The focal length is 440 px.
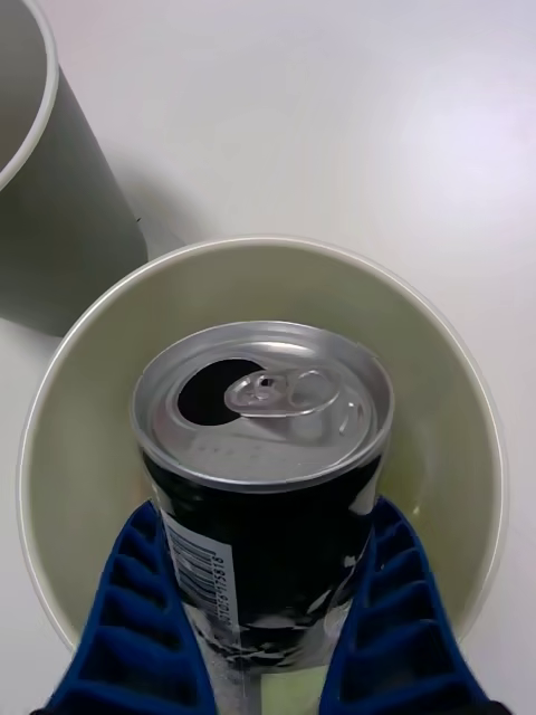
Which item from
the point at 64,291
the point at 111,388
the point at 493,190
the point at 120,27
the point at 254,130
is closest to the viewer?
the point at 111,388

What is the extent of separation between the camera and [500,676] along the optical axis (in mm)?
358

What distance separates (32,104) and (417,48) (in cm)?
42.6

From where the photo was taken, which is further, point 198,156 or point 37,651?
point 198,156

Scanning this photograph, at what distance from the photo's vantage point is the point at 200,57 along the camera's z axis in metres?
0.519

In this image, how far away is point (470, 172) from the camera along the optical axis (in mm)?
459

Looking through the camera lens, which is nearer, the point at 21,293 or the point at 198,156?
the point at 21,293

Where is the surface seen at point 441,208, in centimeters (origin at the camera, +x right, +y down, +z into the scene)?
(18.5, -15.8, 45.3)

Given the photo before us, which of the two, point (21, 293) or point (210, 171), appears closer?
point (21, 293)

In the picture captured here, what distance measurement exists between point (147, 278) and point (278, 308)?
8.6 cm

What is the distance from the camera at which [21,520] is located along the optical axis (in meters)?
0.187

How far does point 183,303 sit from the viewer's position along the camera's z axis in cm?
24.4

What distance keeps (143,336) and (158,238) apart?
0.842ft

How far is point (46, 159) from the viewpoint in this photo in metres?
0.246

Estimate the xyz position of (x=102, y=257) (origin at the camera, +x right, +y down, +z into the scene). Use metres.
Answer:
(-0.132, -0.084, 0.357)

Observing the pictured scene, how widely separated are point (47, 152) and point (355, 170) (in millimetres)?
327

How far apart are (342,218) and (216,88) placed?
22.3cm

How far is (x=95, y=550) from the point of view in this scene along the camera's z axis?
0.220 meters

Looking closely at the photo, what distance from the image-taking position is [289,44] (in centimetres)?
51.3

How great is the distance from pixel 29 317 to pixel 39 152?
0.574ft

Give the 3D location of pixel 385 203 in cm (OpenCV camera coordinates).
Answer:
(12.8, -16.5, 45.9)

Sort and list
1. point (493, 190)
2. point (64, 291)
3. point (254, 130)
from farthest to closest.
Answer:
point (254, 130), point (493, 190), point (64, 291)

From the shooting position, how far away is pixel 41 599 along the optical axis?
0.179 metres
